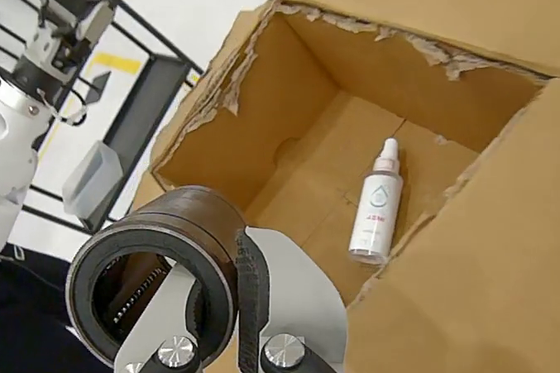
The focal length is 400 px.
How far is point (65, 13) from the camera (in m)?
0.456
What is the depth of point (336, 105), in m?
0.528
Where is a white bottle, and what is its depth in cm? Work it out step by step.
Pixel: (378, 203)
Edges: (366, 263), (394, 138)
Size in the image = √((394 - 366)² + (263 - 138)²) = 128 px
Physical size ≈ 14.1 cm
Distance from the camera = focal length × physical size / size in the image = 400 × 14.1 / 128 = 44.1 cm
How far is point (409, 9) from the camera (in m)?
0.291
